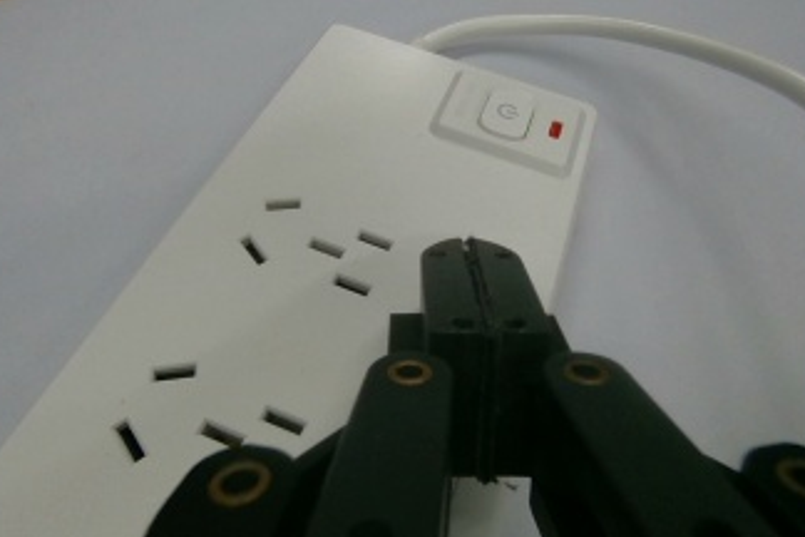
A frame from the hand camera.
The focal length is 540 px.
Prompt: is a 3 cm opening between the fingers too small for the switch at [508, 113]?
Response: nope

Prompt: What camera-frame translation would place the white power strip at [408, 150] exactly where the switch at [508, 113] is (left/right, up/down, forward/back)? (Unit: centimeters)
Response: 2.7 cm right, 1.1 cm up, 0.7 cm forward

